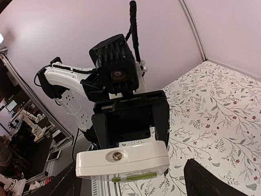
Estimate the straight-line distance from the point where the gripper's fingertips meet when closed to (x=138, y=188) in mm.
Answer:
385

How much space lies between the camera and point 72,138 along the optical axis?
0.84 metres

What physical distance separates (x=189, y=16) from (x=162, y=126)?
79.3 cm

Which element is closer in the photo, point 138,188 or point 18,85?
point 138,188

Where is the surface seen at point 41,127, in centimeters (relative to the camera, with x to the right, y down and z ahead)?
(-94.9, 31.8, 123.9)

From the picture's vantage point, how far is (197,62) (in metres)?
0.83

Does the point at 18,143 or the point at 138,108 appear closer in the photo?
the point at 138,108

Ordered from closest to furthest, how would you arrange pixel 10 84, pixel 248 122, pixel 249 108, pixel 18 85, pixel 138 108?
pixel 138 108 < pixel 248 122 < pixel 249 108 < pixel 10 84 < pixel 18 85

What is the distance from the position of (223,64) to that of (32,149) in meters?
4.43

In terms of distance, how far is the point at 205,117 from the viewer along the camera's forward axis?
1.560 ft

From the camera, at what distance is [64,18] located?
1.862ft

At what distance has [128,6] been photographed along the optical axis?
61.3 centimetres

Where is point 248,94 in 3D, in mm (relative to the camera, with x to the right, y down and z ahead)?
(465, -12, 416)

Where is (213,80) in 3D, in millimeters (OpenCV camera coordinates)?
(405, -85, 602)

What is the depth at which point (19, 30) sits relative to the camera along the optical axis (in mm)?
517

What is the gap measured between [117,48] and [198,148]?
0.41 metres

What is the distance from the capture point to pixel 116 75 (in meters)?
0.14

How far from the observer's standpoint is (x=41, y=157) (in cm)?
248.1

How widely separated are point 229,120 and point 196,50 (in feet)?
1.84

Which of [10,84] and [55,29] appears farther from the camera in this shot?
[10,84]

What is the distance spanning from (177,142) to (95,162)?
0.45 metres

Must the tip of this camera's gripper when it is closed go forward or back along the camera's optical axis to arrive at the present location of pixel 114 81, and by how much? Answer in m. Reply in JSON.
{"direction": "forward", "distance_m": 0.051}

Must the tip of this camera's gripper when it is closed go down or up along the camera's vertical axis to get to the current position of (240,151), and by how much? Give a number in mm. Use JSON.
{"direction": "down", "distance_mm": 104}

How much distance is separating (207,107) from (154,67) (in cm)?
39.0

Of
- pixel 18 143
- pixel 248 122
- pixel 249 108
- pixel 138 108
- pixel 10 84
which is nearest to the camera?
pixel 138 108

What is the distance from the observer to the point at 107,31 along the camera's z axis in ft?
2.13

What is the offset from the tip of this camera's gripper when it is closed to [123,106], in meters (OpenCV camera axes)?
(-0.011, -0.041, 0.084)
